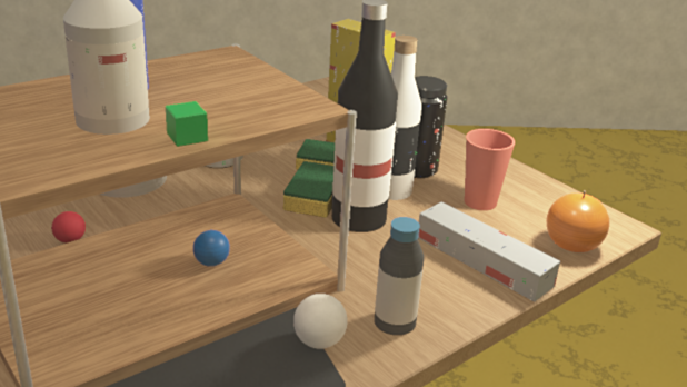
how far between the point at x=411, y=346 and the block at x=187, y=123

Approximately 13.4 in.

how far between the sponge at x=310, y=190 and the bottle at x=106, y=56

Approximately 16.5 in.

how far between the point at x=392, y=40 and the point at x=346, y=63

Approximately 3.2 in.

